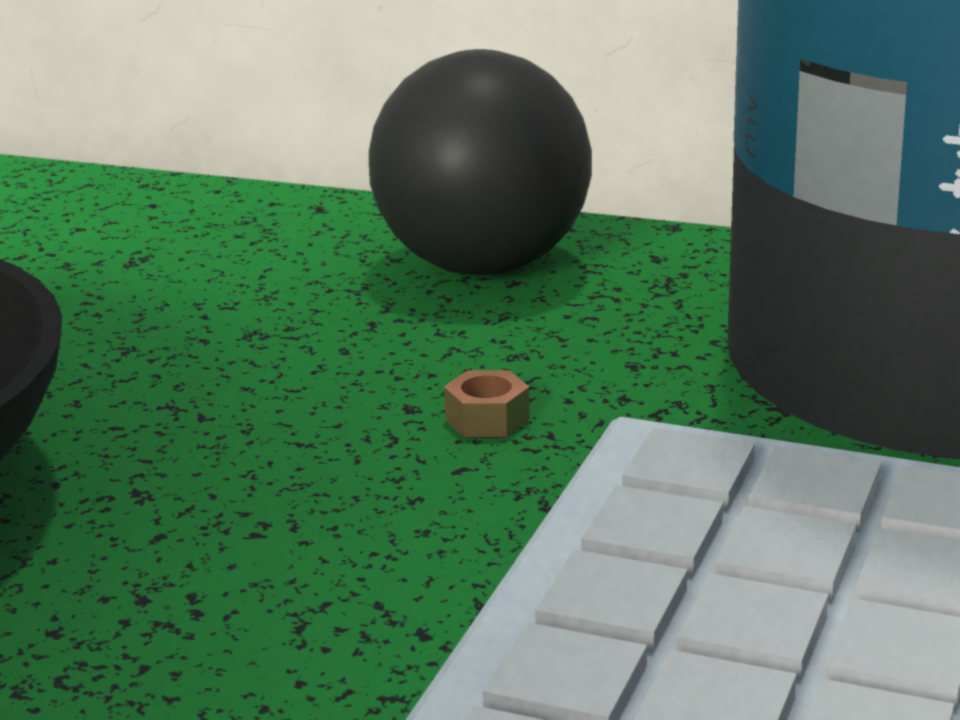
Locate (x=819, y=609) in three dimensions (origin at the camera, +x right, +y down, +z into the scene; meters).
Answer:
(0.044, 0.032, 0.244)

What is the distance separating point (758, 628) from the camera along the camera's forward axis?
0.790 ft

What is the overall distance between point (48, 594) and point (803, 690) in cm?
11.6

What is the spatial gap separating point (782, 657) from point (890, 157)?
97 millimetres

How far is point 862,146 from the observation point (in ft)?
0.986

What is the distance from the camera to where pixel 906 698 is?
0.226 meters

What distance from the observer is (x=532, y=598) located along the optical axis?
254 mm

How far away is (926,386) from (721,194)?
480 millimetres

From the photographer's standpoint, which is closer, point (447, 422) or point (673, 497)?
point (673, 497)

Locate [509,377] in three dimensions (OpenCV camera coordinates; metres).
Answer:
(0.005, 0.003, 0.332)

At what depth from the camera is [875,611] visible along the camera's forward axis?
0.799 ft

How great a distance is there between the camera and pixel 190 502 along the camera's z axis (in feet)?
1.011

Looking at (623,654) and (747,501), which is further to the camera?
(747,501)

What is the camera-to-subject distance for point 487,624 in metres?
0.249

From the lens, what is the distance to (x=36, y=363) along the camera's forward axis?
0.294 metres

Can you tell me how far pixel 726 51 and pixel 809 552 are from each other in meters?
0.526
